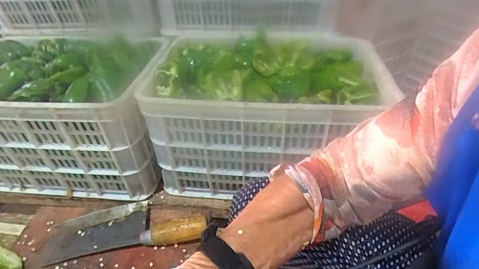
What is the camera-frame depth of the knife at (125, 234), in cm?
45.1
